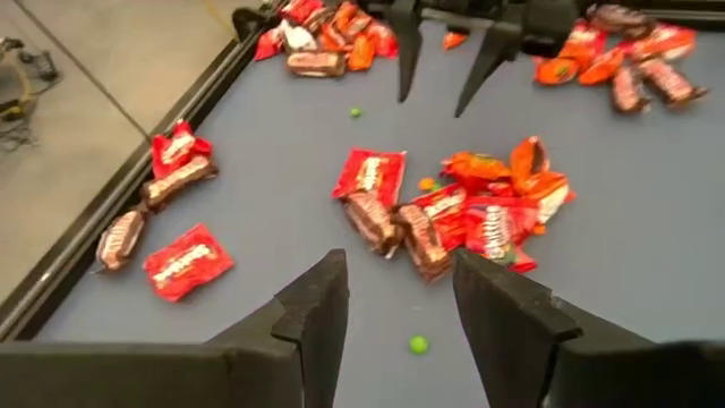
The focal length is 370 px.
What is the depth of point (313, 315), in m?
0.068
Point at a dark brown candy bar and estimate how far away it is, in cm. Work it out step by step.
Position in the image: (160, 188)
Edge pixels: (144, 200), (213, 163)
Span in the image = √((213 − 144)² + (200 − 163)²) = 78 px
Actual span ≈ 9.2 cm
Distance = focal length × actual span ÷ span in the image = 370 × 9.2 ÷ 78 = 43.6 cm
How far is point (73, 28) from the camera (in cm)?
271.4
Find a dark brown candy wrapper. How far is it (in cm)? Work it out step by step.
Position in the image: (424, 244)
Edge pixels: (404, 204), (440, 276)
Span in the image = √((440 − 404)² + (276 − 204)²) = 80 px
Actual span ≈ 8.3 cm
Distance = focal length × actual span ÷ span in the image = 370 × 8.3 ÷ 80 = 38.4 cm
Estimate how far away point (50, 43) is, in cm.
257.3
